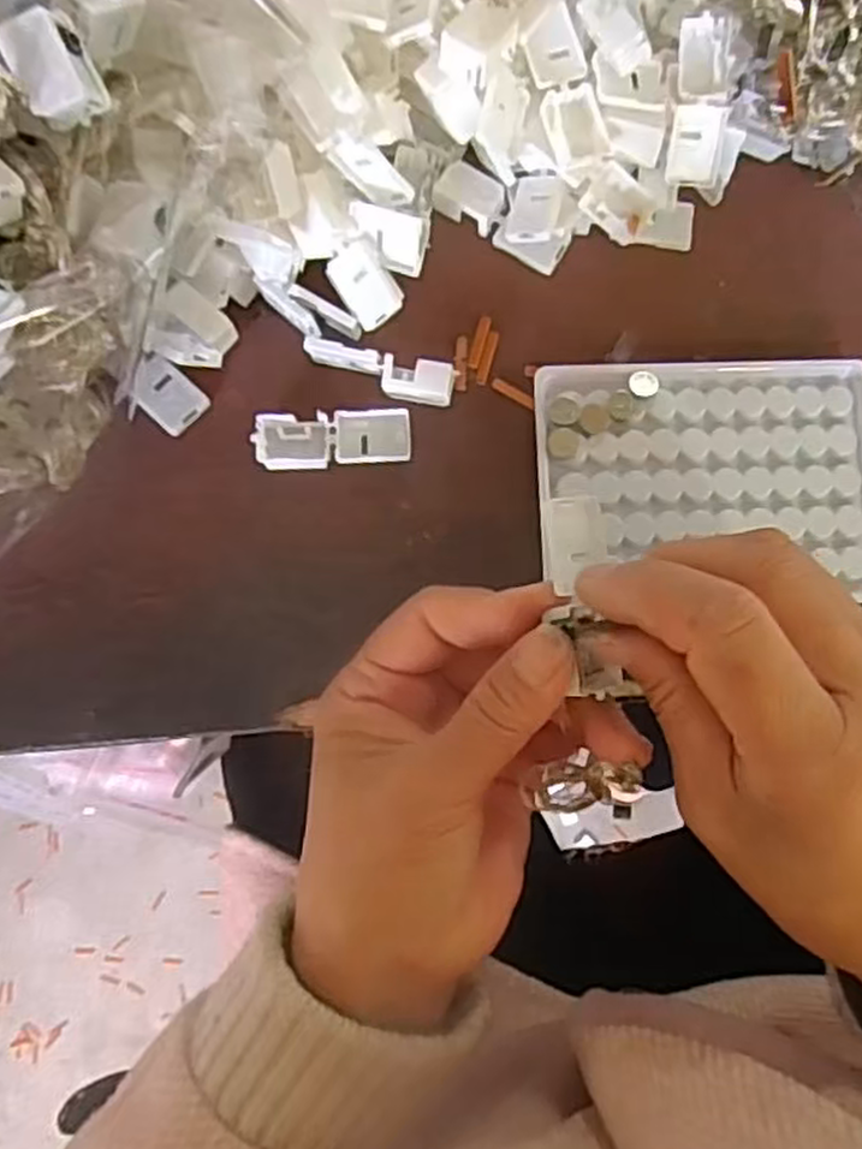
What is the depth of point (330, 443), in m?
0.32
